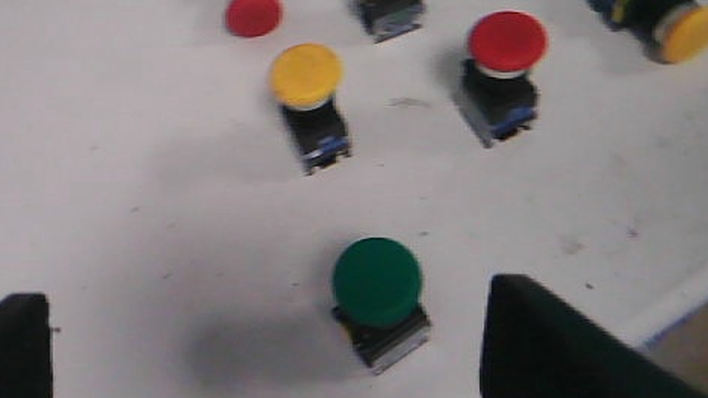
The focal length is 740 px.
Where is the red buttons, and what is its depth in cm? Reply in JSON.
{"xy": [253, 12], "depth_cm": 47.2}
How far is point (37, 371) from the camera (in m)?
0.101
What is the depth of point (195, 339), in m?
0.380
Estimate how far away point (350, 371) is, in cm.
36.1
